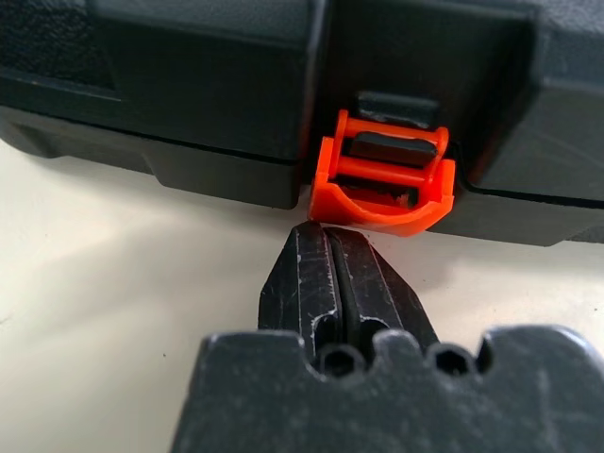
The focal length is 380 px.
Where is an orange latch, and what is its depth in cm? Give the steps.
Position in the image: (368, 208)
Edges: (318, 163), (452, 186)
Apparent size = sqrt((452 - 318)^2 + (186 - 163)^2) = 136 px
True size: about 2.6 cm
Distance = focal length * true size / apparent size = 380 * 2.6 / 136 = 7.3 cm
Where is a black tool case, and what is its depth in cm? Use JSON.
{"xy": [214, 96], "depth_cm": 6.7}
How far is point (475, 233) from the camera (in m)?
0.099
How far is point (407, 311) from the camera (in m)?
0.064
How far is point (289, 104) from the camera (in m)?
0.066
